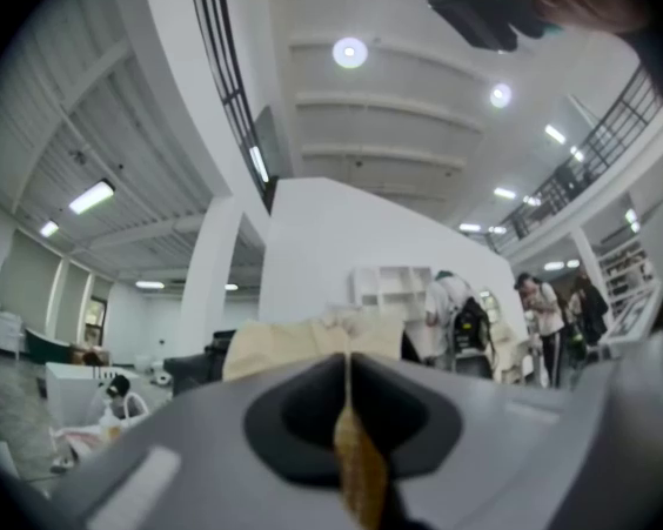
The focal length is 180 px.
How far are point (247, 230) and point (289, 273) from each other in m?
0.739

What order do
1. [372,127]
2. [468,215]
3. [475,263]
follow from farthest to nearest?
[468,215]
[372,127]
[475,263]

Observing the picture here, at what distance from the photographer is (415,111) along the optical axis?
3.414m

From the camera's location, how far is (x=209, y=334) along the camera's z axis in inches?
42.48

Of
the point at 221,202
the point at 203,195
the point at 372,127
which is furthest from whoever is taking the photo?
the point at 372,127

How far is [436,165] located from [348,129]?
10.069 ft

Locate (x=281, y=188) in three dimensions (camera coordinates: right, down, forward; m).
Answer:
(-0.864, -1.305, 2.866)

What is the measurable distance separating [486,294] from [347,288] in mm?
2039

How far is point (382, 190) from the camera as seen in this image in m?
5.961

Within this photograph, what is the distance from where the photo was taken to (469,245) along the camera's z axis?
2434mm

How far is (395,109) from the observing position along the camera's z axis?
3.544 m

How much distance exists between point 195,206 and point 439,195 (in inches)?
291.15

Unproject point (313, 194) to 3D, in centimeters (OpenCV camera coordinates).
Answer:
(-30.5, -115.1, 278.4)

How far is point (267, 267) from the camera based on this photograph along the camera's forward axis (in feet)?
7.391

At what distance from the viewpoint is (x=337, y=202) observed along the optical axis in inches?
106.46

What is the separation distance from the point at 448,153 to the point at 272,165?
17.564 ft

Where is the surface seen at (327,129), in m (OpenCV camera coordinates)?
(-0.161, -3.682, 4.158)

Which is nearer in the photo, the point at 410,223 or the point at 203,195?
the point at 203,195

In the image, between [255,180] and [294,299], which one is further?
[255,180]

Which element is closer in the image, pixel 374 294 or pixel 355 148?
pixel 374 294

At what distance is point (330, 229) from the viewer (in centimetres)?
247.9

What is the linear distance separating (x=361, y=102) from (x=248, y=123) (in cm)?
311.0

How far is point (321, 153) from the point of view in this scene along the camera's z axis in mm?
4668
